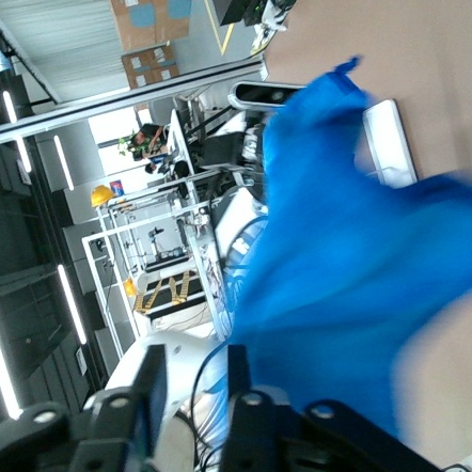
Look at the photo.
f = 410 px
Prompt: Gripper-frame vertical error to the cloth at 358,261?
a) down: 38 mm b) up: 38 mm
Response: b)

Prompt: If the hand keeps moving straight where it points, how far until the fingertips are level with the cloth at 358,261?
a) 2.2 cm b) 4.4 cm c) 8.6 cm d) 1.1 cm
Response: a)

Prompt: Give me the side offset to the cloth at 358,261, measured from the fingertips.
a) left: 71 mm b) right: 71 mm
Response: b)

